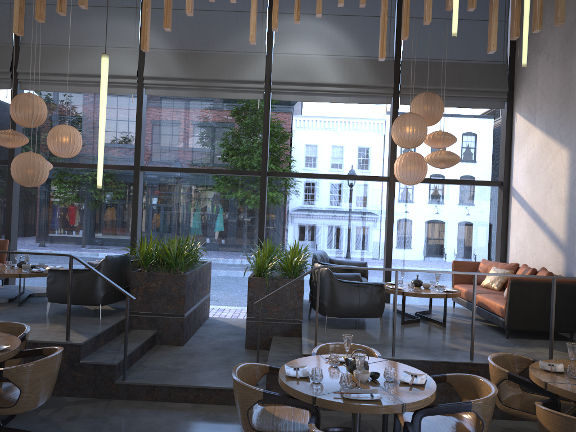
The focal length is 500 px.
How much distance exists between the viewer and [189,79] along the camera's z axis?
8036 mm

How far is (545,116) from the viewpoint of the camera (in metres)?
6.90

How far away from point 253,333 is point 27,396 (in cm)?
304

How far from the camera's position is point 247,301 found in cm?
622

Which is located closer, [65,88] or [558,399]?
[558,399]

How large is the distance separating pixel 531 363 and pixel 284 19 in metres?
6.21

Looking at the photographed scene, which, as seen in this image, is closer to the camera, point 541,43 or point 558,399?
point 558,399

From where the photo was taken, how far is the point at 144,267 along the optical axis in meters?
6.11

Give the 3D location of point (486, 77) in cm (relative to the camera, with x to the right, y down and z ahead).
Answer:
(317, -221, 796)

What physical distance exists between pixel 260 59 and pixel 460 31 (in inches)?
128

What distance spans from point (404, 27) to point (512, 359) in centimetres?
343

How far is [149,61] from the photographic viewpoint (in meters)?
8.08

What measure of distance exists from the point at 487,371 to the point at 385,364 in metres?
1.55

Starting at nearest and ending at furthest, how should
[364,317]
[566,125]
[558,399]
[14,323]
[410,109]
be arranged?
1. [558,399]
2. [14,323]
3. [364,317]
4. [566,125]
5. [410,109]

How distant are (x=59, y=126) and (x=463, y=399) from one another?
621 cm

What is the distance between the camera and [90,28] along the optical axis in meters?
8.13

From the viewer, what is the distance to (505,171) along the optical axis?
26.1 ft

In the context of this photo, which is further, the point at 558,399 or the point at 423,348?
the point at 423,348

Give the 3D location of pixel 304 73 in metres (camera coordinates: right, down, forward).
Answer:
(0.27, -2.28, 8.01)

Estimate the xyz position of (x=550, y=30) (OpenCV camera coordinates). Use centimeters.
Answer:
(361, -255, 686)

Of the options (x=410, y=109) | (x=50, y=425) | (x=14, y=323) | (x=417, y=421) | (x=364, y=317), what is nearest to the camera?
(x=417, y=421)

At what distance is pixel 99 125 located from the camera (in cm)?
379

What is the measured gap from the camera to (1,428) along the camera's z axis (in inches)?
158
